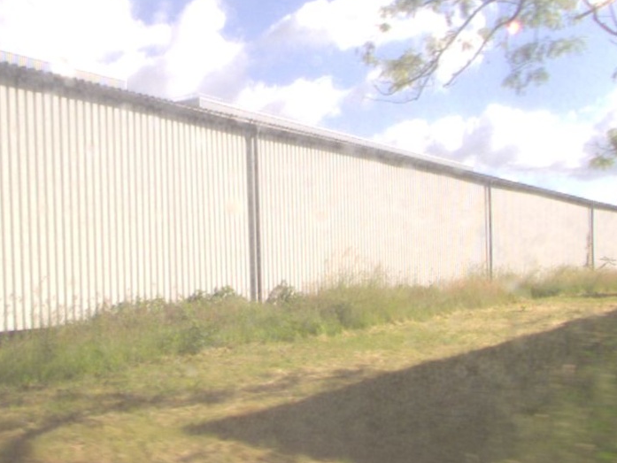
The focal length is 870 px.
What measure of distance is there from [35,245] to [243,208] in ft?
19.5

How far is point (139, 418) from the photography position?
7.71 metres

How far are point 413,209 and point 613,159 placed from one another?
41.2 ft

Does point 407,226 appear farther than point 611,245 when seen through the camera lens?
No

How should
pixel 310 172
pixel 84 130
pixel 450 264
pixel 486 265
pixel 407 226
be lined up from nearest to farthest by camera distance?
1. pixel 84 130
2. pixel 310 172
3. pixel 407 226
4. pixel 450 264
5. pixel 486 265

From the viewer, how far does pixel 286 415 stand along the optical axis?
27.3 ft

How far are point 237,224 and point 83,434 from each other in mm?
11298

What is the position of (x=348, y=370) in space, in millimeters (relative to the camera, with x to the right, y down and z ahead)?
(486, 1709, 11299)

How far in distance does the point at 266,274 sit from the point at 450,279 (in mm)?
10848

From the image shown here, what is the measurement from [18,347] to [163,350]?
2.04 meters

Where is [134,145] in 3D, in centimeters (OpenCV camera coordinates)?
(-308, -148, 1517)

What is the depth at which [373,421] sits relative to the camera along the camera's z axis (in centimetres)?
758

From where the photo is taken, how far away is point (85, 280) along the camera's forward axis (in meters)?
13.9

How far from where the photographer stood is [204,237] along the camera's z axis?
16.9 meters

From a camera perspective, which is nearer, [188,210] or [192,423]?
[192,423]

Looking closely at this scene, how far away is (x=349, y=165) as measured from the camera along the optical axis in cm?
2247

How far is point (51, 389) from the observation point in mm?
9180

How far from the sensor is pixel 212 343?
1334 cm

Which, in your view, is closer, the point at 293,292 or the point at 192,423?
the point at 192,423

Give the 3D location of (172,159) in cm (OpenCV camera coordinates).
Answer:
(-254, -129, 1609)

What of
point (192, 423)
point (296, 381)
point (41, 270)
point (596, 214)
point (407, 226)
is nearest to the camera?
point (192, 423)

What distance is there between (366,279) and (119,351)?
1053 cm

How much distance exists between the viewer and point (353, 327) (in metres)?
17.5
